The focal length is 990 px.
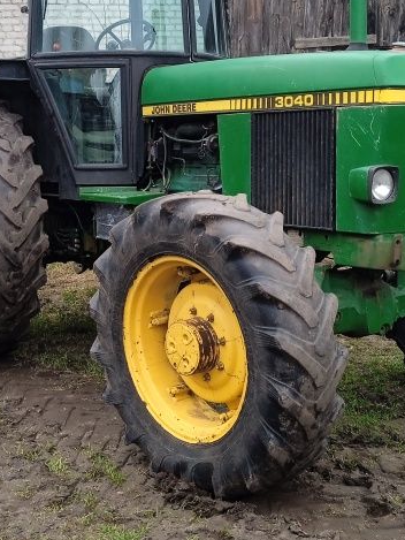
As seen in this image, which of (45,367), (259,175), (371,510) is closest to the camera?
(371,510)

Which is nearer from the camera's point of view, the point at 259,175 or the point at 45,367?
the point at 259,175

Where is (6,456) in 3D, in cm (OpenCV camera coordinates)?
(-76, 72, 385)

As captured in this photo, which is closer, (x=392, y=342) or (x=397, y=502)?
(x=397, y=502)

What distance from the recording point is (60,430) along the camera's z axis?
13.5 ft

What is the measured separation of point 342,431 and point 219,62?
162 cm

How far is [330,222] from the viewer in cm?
384

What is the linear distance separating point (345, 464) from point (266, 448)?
0.68m

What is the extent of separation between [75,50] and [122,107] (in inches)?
13.8

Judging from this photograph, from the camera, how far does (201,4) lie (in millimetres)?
4758

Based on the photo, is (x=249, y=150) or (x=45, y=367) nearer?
(x=249, y=150)

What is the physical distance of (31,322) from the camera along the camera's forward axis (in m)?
5.79

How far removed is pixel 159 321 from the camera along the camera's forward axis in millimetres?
3773

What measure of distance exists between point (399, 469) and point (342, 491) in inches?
12.5

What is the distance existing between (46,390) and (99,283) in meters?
1.00

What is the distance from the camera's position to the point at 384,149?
3.66 metres

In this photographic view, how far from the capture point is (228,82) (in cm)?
411

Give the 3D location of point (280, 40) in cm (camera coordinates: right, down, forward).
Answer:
(80, -236, 1017)

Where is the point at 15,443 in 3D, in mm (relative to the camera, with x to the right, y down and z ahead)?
(-744, 688, 3977)

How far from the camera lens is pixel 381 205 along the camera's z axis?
3.73m

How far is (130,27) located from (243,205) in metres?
1.50

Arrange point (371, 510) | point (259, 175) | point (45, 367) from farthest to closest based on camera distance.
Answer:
1. point (45, 367)
2. point (259, 175)
3. point (371, 510)

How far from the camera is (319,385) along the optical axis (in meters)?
3.12
